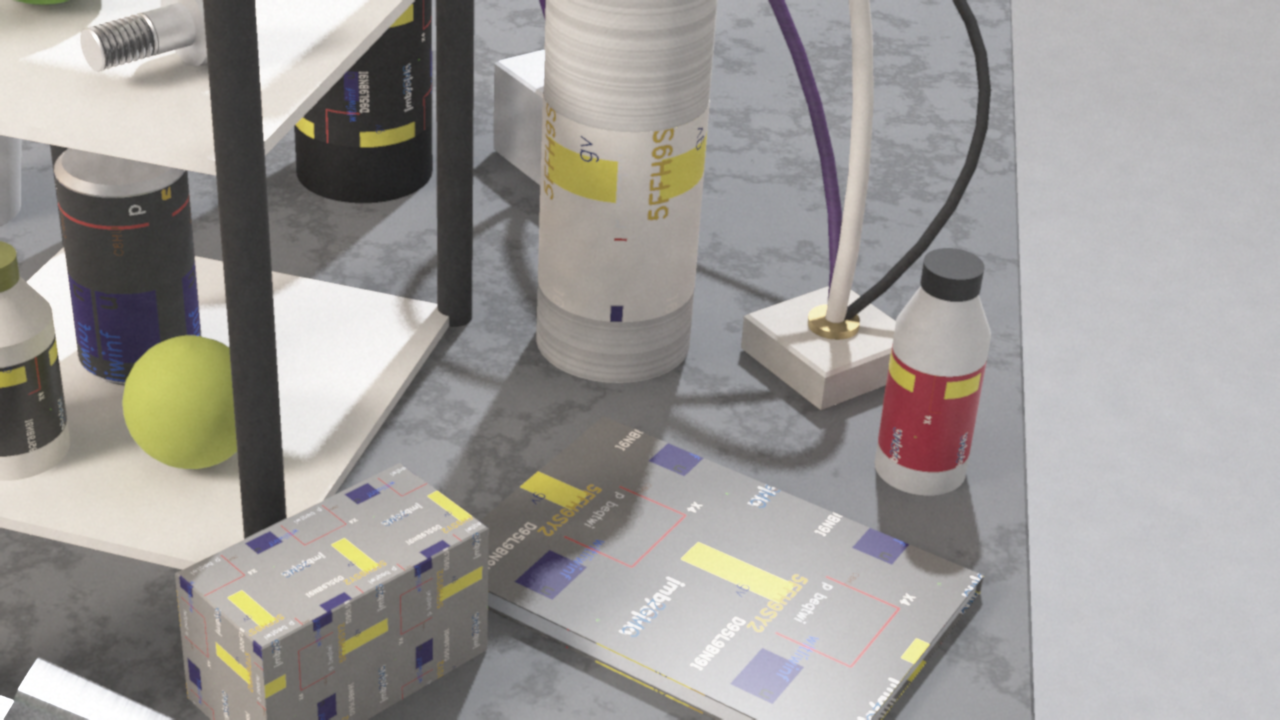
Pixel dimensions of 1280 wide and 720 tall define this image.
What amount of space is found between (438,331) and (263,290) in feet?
0.93

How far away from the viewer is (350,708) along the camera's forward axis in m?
0.84

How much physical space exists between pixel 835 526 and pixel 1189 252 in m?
2.26

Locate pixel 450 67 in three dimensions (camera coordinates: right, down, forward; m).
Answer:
(-0.100, -0.154, 1.027)

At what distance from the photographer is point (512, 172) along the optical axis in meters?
1.27

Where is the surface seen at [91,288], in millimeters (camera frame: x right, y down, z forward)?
(-283, -37, 1005)

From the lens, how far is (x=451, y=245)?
1.09 m

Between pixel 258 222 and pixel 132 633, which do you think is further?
pixel 132 633

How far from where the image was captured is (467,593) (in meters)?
0.86

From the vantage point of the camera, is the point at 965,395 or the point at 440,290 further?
the point at 440,290

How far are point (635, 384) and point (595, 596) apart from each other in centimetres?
19.5

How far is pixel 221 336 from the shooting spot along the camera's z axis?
3.557 feet

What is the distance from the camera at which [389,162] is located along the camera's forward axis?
48.00 inches

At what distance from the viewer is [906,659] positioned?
34.89 inches

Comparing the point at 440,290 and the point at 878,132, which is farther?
the point at 878,132

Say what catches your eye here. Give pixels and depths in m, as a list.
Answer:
- can [126, 258]: 0.992 m
- bottle [935, 377]: 0.968 m

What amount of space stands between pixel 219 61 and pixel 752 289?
47.7 centimetres

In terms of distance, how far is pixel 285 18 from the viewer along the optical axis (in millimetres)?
915
